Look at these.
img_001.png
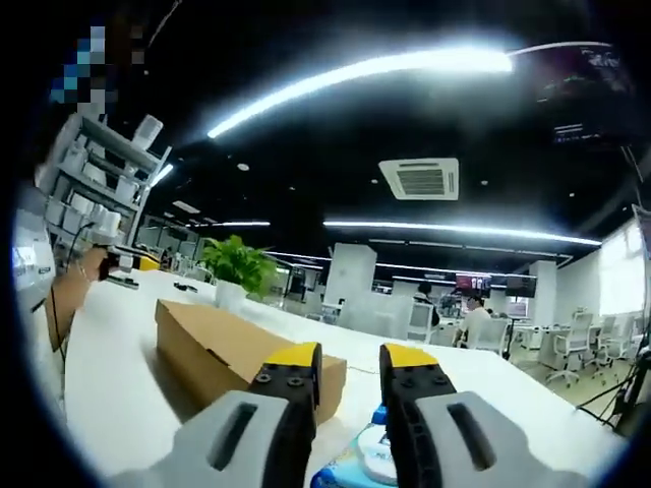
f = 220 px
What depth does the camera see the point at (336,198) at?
Somewhere near 3.74m.
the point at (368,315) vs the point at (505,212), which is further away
The farther one is the point at (505,212).
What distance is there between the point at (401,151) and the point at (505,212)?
About 2.10m apart.
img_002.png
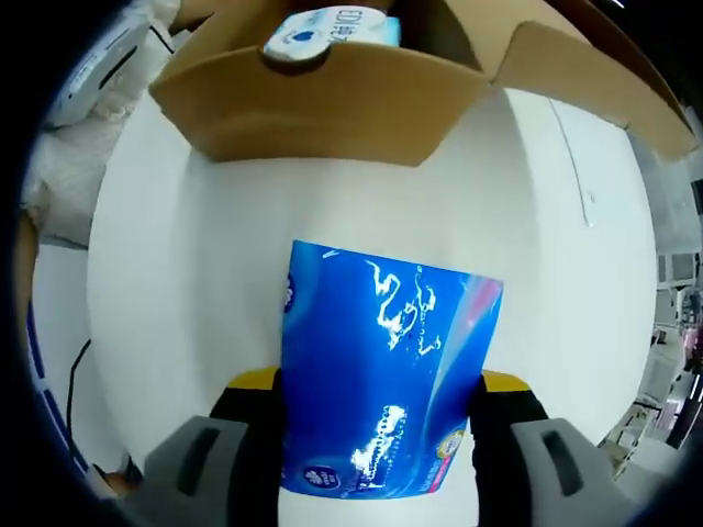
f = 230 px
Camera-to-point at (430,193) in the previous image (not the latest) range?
It's about 2.73m away.
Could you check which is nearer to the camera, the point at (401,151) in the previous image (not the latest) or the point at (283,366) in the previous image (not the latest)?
The closer one is the point at (283,366) in the previous image (not the latest).
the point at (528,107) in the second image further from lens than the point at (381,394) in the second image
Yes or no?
Yes.
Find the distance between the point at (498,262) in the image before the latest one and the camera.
Roughly 4.70m from the viewpoint.
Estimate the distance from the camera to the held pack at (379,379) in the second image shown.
It's 0.08m away.
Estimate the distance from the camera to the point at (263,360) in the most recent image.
Roughly 0.13m.
